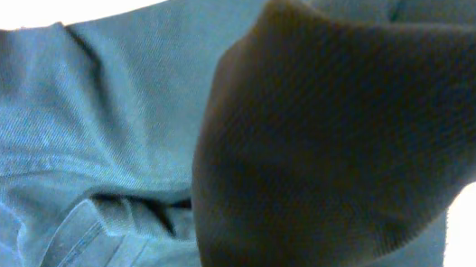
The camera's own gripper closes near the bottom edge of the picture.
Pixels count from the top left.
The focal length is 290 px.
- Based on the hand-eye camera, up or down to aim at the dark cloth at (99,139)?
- up
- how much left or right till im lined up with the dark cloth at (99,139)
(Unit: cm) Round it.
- 7 centimetres to the left
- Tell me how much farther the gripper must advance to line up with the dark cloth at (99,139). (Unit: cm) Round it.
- 6 centimetres
